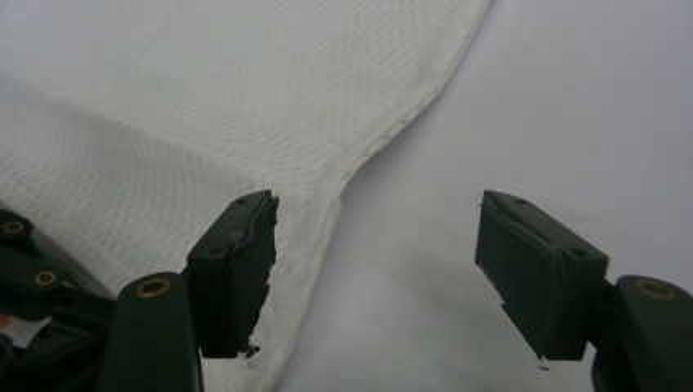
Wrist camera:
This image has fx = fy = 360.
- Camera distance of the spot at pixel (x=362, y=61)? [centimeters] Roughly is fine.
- Roughly 19 centimeters.
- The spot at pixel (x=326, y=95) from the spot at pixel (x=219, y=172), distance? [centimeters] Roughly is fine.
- About 7 centimeters.
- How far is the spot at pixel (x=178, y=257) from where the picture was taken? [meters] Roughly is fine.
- It's about 0.16 meters away.
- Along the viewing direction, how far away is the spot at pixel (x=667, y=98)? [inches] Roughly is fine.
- Depth: 6 inches.
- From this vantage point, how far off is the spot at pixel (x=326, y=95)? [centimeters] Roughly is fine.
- Its depth is about 19 centimeters.
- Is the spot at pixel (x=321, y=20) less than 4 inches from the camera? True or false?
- false
